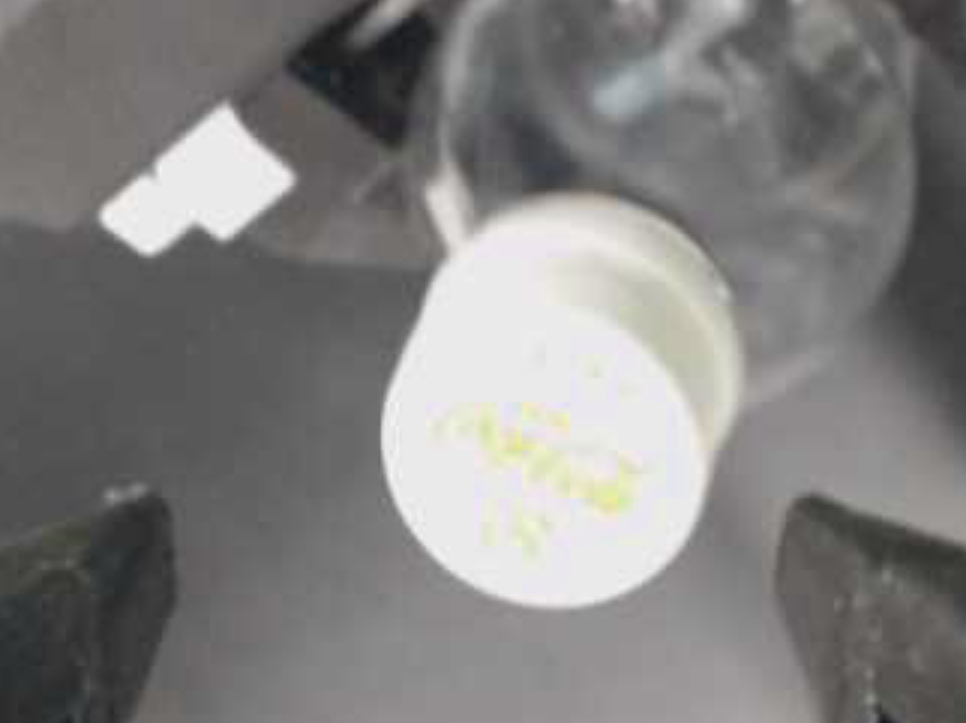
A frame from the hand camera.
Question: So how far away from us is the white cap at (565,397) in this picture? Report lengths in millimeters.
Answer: Somewhere near 181 millimeters.

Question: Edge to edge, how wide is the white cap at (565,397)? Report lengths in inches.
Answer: 1.3 inches or so.

